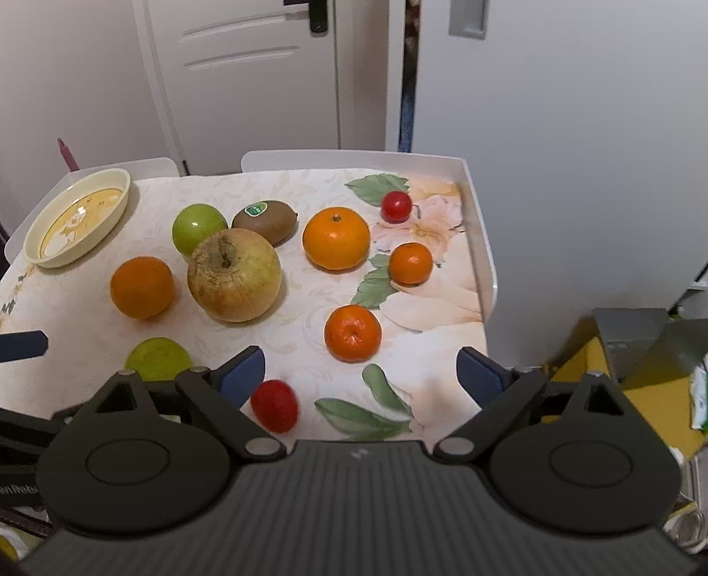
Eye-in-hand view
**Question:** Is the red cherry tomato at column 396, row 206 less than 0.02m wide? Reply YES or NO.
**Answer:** NO

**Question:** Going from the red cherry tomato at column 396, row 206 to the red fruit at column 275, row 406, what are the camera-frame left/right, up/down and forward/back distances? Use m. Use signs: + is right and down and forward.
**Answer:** [-0.091, 0.149, -0.134]

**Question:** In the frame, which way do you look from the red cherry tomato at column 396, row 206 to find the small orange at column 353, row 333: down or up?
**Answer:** down

